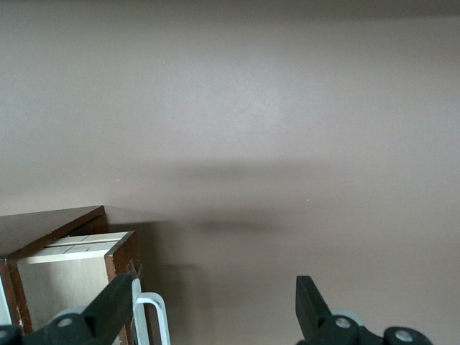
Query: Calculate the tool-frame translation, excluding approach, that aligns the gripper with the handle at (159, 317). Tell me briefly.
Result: Correction is 80 millimeters to the left and 158 millimeters down.
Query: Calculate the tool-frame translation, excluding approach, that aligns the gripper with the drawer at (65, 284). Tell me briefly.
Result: Correction is 221 millimeters to the left and 134 millimeters down.
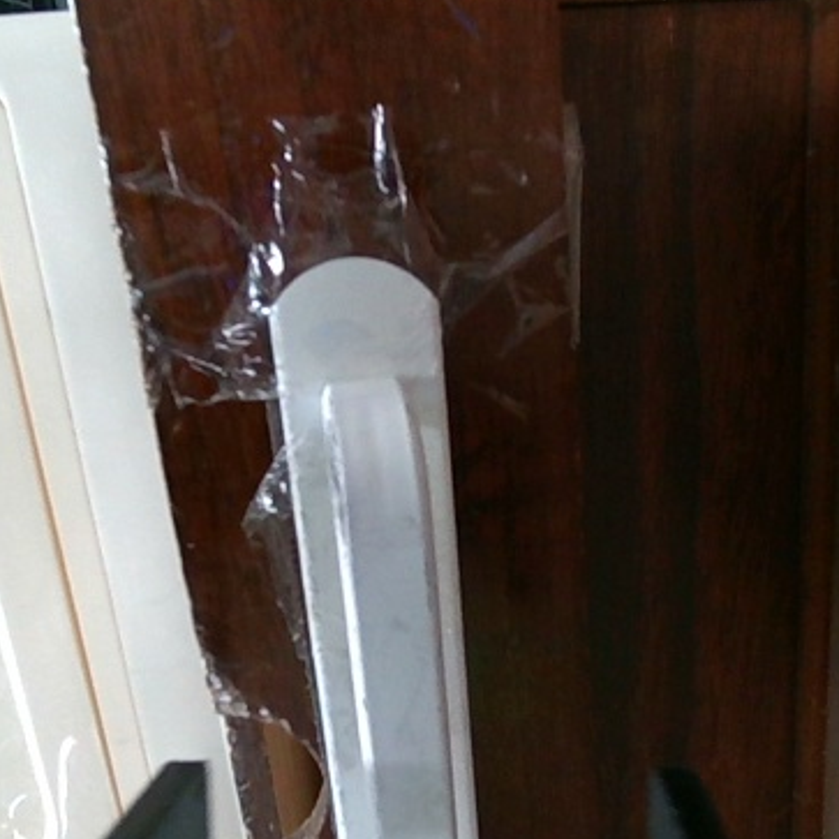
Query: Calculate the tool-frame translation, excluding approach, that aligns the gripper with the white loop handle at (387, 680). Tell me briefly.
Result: Correction is 4 millimeters to the left and 18 millimeters up.
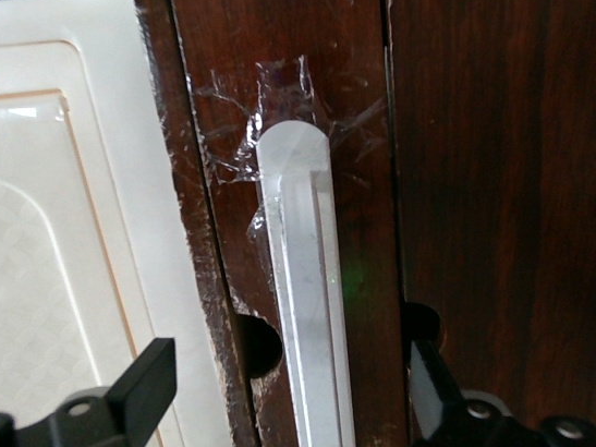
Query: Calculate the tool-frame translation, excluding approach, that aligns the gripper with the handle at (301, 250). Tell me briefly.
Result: Correction is 5 millimeters to the right and 31 millimeters up.
